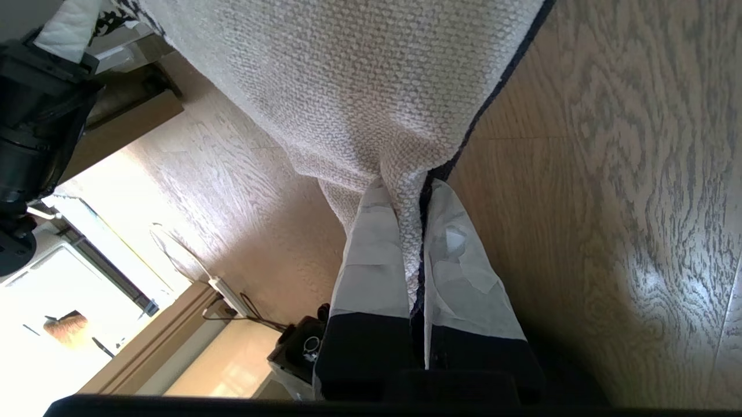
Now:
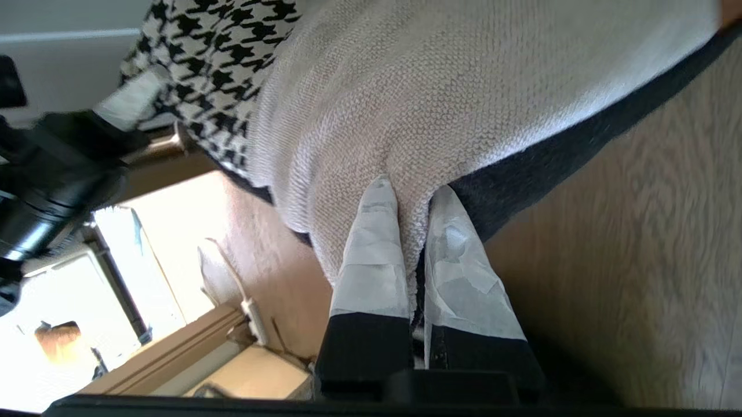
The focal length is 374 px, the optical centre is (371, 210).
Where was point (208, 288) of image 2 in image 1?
[179, 267]
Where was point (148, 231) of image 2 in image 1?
[105, 219]
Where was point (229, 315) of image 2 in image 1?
[201, 295]
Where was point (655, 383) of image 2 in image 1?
[634, 354]
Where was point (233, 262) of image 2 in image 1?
[186, 243]
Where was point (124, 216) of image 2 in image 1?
[78, 206]
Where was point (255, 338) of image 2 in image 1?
[234, 311]
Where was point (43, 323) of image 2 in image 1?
[48, 318]
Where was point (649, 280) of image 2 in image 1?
[617, 249]
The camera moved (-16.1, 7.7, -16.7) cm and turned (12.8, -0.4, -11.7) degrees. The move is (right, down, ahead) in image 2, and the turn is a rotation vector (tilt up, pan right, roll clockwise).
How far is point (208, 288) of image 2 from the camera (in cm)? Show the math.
In image 1: (179, 267)
Lens distortion: small
Without the rotation = (179, 267) rotated by (-12.8, 0.4, 11.7) degrees = (156, 313)
Disparity in x = 156 − 208 = -52 px
Pixels from centre = 156 − 371 = -215 px
Depth = (focal length × move right − pixels from centre × move ahead) ÷ disparity = (374 × (-16.1) − (-215) × (-16.7)) ÷ (-52) = (-6021.4 − 3590.5) ÷ (-52) = -9611.9 ÷ (-52) = 184.8 cm
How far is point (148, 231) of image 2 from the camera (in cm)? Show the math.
In image 1: (105, 219)
Lens distortion: small
Without the rotation = (105, 219) rotated by (-12.8, 0.4, 11.7) degrees = (100, 248)
Disparity in x = 100 − 148 = -48 px
Pixels from centre = 100 − 371 = -271 px
Depth = (focal length × move right − pixels from centre × move ahead) ÷ disparity = (374 × (-16.1) − (-271) × (-16.7)) ÷ (-48) = (-6021.4 − 4525.7) ÷ (-48) = -10547.1 ÷ (-48) = 219.7 cm
